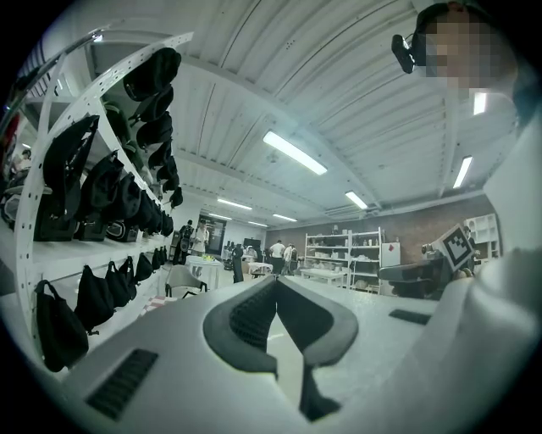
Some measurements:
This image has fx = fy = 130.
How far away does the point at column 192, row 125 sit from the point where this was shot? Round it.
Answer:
From the viewpoint of this photo, the point at column 192, row 125 is 1.7 m away.
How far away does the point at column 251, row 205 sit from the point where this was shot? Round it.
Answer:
From the viewpoint of this photo, the point at column 251, row 205 is 5.2 m away.
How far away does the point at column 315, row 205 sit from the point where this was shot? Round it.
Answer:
From the viewpoint of this photo, the point at column 315, row 205 is 4.4 m away.
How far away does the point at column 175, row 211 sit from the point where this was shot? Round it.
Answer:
From the viewpoint of this photo, the point at column 175, row 211 is 4.2 m away.
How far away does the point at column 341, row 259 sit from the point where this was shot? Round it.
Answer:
From the viewpoint of this photo, the point at column 341, row 259 is 3.9 m away.
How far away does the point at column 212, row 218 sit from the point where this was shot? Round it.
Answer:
From the viewpoint of this photo, the point at column 212, row 218 is 5.2 m away.
